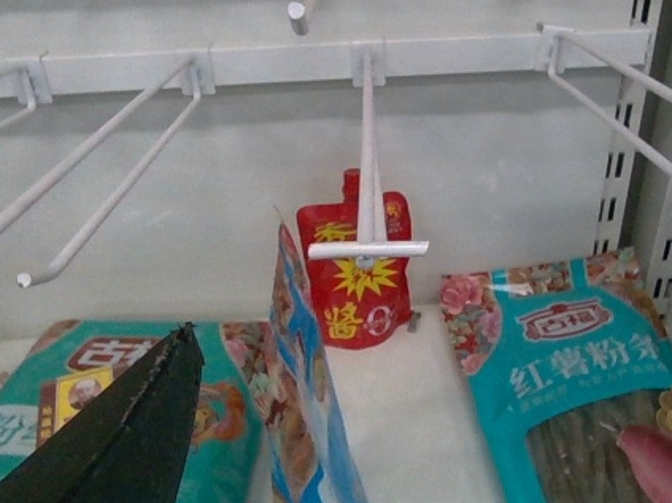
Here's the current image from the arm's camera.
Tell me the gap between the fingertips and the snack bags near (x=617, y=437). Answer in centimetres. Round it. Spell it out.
forty centimetres
